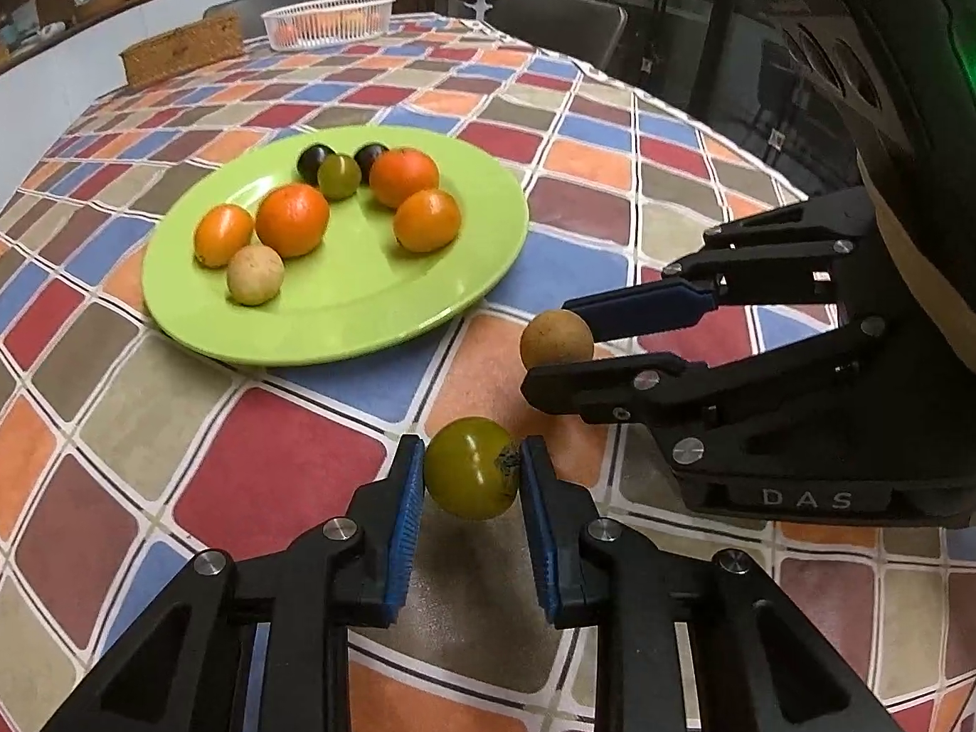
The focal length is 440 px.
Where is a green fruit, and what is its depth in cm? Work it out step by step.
Pixel: (469, 458)
Edge pixels: (471, 417), (471, 519)
Span in the image = 519 - 417 = 102 px
Real span ≈ 2.8 cm
Distance from the camera = focal length · real span / span in the image = 440 · 2.8 / 102 = 12.1 cm
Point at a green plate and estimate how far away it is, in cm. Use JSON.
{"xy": [359, 294], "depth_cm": 20.0}
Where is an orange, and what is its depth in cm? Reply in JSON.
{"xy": [292, 220], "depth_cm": 19.6}
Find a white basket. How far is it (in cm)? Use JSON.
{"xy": [347, 18], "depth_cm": 58.0}
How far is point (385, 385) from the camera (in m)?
0.173
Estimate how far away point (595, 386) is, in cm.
12.7
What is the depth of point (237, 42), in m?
0.617
